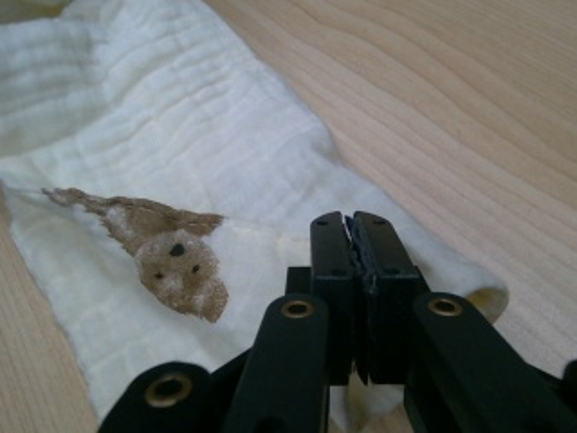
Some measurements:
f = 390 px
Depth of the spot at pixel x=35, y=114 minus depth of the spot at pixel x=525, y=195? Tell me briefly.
Estimated 27mm.

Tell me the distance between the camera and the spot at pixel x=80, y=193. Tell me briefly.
144mm.

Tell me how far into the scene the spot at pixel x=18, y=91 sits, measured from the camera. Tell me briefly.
The depth is 164mm.

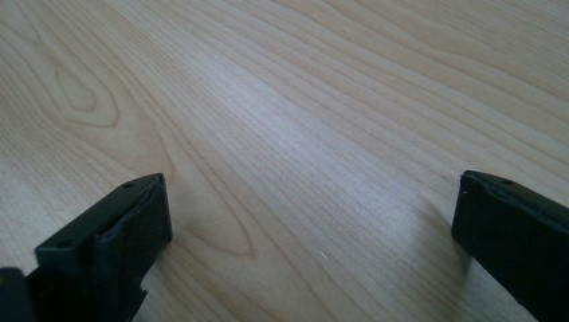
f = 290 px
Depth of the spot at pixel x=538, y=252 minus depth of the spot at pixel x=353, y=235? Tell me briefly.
Estimated -32mm.

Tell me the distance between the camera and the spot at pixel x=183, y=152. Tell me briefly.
107mm.

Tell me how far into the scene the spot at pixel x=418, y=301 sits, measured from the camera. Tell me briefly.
The depth is 85mm.

